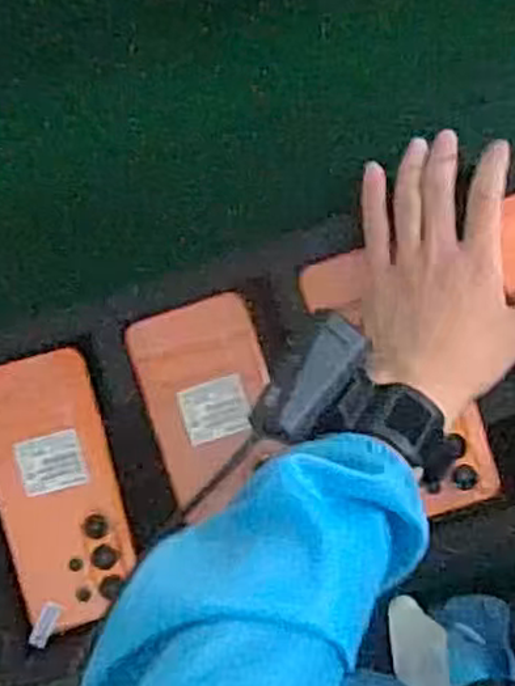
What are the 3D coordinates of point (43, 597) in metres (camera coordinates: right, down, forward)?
(-0.133, 0.159, 0.563)

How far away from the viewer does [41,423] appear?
0.565m

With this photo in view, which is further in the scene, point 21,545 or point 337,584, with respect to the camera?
point 21,545

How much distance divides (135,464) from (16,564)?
9.8cm

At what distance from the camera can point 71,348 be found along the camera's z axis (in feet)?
1.836

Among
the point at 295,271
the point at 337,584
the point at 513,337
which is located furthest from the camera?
the point at 295,271

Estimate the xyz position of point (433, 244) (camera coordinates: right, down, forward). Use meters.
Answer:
(0.099, -0.056, 0.503)

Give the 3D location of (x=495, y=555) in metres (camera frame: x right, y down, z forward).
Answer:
(0.143, 0.128, 0.530)

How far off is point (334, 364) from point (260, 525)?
0.098 meters

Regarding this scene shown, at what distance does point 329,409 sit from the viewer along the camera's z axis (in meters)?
0.443

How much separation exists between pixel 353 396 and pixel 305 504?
88 mm

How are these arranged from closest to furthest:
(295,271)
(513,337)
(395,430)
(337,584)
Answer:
(337,584), (395,430), (513,337), (295,271)

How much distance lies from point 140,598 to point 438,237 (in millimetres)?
258

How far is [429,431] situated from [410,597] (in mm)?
140

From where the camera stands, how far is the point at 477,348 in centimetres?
48.8

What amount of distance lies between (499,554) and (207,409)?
19.8 cm

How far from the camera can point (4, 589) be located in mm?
581

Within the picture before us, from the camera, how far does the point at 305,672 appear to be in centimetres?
34.2

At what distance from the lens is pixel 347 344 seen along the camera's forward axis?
0.446 meters

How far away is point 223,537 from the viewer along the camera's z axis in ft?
1.272

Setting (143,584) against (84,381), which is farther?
(84,381)

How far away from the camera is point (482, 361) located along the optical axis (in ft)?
1.602

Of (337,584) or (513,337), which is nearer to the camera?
(337,584)
